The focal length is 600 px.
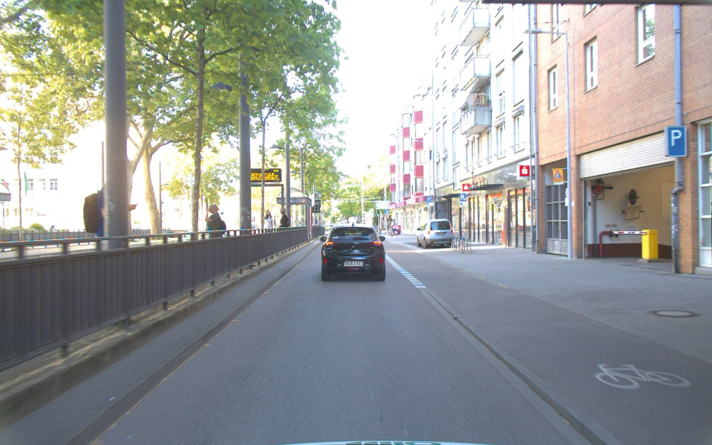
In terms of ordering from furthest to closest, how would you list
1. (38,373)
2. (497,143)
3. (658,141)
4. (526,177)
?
(497,143) → (526,177) → (658,141) → (38,373)

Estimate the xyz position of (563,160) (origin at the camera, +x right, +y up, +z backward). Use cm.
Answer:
(845, 233, -2515)

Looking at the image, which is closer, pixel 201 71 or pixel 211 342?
pixel 211 342

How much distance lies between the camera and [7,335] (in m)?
4.12

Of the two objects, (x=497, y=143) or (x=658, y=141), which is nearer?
(x=658, y=141)

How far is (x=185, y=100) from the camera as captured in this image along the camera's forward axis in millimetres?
42400

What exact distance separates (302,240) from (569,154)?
14.0 meters

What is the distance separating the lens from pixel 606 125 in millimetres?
21013

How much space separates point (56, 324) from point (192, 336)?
9.13 feet

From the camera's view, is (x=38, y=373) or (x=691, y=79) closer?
(x=38, y=373)

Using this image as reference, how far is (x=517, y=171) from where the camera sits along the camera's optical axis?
1164 inches

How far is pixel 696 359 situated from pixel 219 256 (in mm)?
7823

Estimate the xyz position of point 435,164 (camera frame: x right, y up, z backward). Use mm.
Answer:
(6892, 4814, -56086)

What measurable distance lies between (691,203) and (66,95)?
128ft

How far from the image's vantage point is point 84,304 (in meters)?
5.43

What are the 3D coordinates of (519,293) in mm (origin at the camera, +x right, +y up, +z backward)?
(3443, -1557, -13063)

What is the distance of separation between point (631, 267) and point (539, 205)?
8.59 m

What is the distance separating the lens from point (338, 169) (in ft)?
144

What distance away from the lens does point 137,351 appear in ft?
20.6

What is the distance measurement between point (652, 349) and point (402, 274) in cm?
1169

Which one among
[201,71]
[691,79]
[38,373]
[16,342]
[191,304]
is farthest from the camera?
[691,79]

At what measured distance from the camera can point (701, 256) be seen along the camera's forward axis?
630 inches

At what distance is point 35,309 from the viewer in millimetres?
4555
